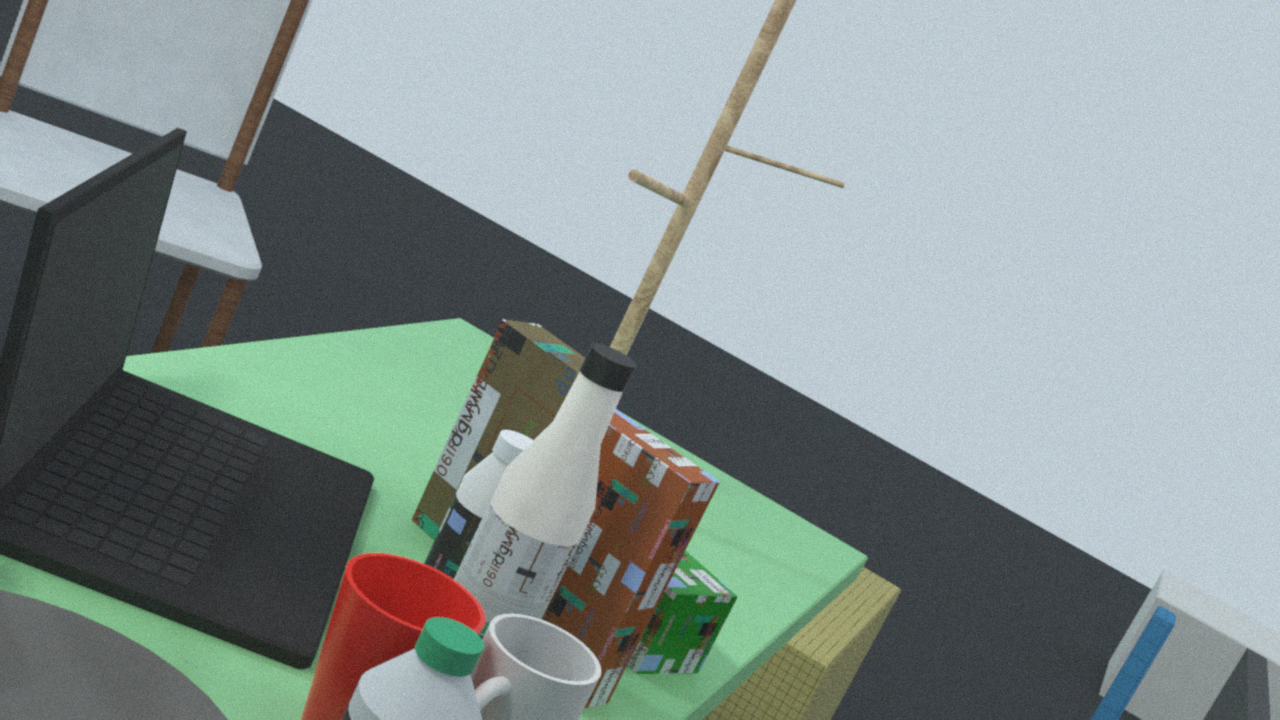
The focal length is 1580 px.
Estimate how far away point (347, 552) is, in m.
1.06
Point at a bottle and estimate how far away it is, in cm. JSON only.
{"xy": [545, 497], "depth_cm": 94.1}
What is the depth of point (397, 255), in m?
4.75
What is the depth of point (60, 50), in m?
2.56
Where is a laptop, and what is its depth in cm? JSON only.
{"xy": [152, 451], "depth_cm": 106.9}
